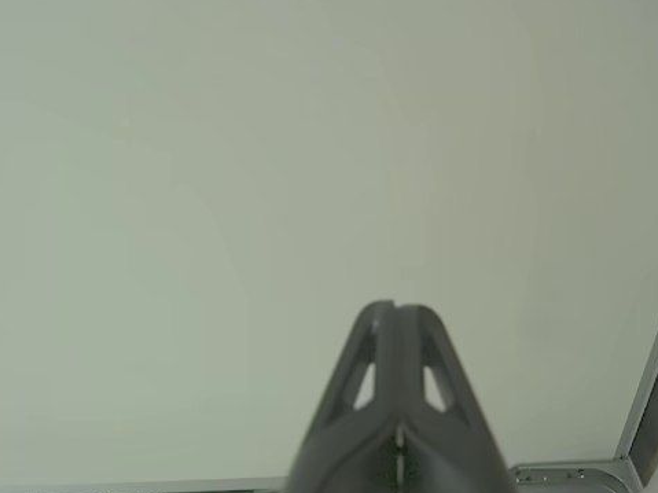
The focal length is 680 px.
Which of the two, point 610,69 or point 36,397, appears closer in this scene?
point 610,69

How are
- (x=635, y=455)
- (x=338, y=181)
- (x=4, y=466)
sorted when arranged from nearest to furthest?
(x=338, y=181) < (x=4, y=466) < (x=635, y=455)

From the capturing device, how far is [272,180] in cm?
67.9

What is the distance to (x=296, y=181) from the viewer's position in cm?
68.0

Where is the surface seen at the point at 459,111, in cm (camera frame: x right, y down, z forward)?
(12.7, -13.0, 64.6)

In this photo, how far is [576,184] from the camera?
68.8cm

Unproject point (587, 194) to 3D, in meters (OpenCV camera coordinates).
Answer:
(0.274, -0.055, 0.695)

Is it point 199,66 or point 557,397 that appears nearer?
point 199,66

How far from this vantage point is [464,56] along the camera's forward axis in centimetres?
61.9

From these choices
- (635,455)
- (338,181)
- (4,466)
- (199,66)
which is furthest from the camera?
(635,455)

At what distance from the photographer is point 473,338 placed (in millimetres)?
796

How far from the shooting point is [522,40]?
0.610 meters

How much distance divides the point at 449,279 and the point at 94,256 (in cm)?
38.1

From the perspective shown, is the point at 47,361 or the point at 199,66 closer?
the point at 199,66

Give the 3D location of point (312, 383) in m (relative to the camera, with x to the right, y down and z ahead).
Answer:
(-0.018, 0.167, 0.814)

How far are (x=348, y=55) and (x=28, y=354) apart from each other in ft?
1.616

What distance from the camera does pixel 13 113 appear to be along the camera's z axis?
0.629m

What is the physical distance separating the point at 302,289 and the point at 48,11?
1.185 feet

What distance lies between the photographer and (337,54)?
0.616 metres

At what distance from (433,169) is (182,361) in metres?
0.368

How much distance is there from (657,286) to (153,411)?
2.046 feet

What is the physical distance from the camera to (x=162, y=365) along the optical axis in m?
0.798

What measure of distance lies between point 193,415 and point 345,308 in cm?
24.9
